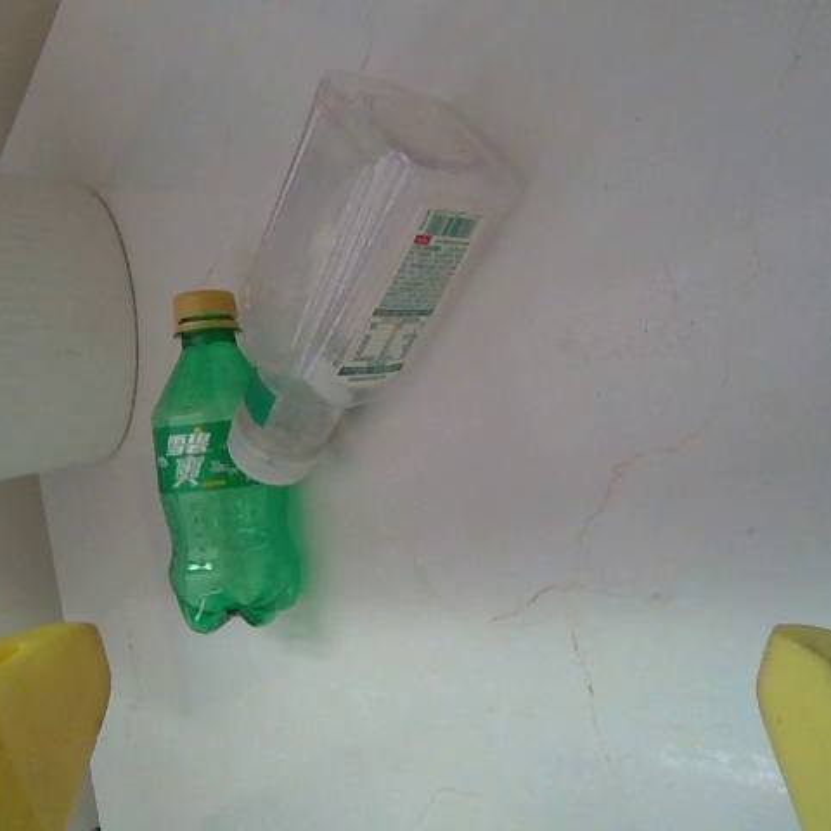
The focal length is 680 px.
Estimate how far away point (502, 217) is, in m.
0.230
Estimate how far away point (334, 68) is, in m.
0.290
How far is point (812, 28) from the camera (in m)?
0.160
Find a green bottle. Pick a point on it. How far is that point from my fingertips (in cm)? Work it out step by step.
Where the fingertips would meet: at (434, 658), depth ≈ 9.4 cm
Green bottle: at (238, 561), depth ≈ 31.8 cm
Forward = object depth − fingertip depth = 31.8 − 9.4 = 22.4 cm
Right of the fingertips ≈ -8.9 cm
Down from the fingertips ≈ 3.5 cm
Total distance = √(forward² + right² + down²) = √(22.4² + (-8.9)² + 3.5²) = 24.4 cm
